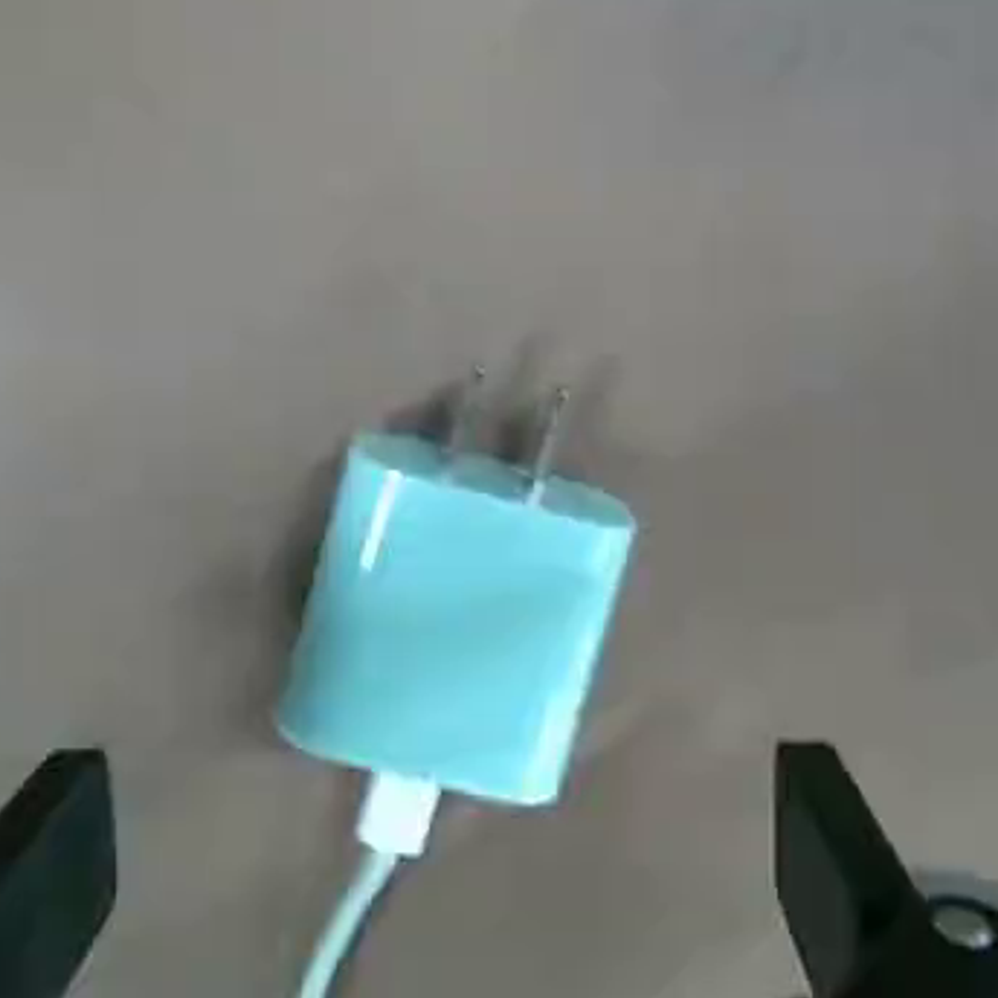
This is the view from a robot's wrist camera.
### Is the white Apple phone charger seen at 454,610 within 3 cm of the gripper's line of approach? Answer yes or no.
yes

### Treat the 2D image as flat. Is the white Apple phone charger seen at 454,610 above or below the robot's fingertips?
above

